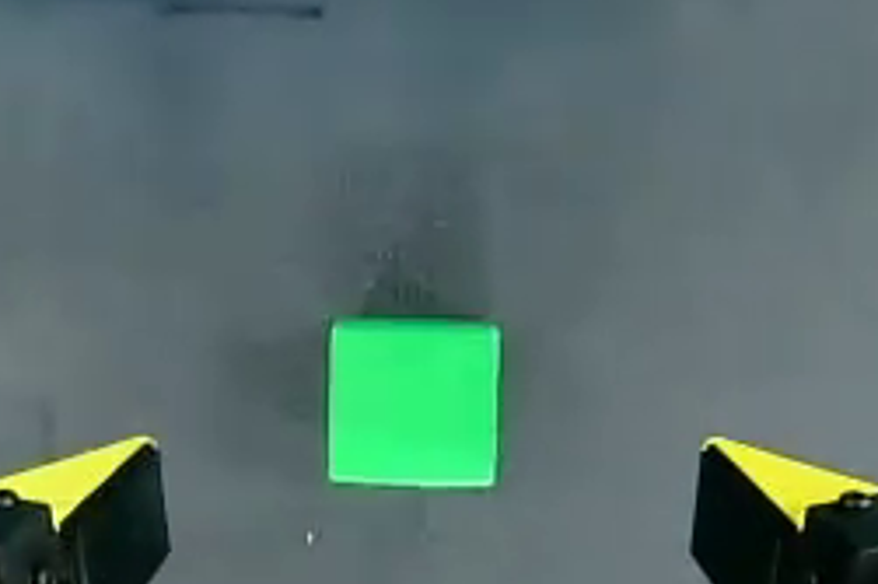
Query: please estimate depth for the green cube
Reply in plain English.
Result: Close to 12.1 cm.
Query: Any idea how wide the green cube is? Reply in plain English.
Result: It measures about 2.8 cm.
